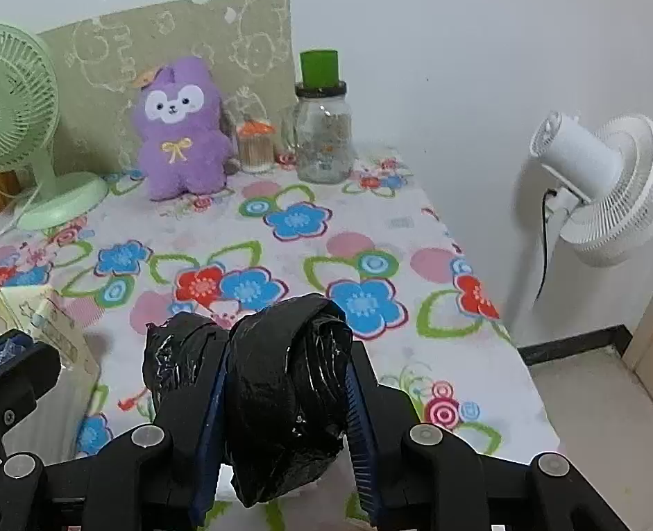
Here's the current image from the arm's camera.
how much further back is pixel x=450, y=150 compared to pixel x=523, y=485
69.1 cm

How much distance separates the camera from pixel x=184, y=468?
7.0 cm

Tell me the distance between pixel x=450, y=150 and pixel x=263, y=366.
74.6 cm

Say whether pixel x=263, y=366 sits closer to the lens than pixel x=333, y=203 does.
yes

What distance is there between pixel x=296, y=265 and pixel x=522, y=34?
60.4 cm

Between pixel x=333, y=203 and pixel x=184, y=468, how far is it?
50.9 cm

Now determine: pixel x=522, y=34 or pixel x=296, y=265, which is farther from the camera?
pixel x=522, y=34

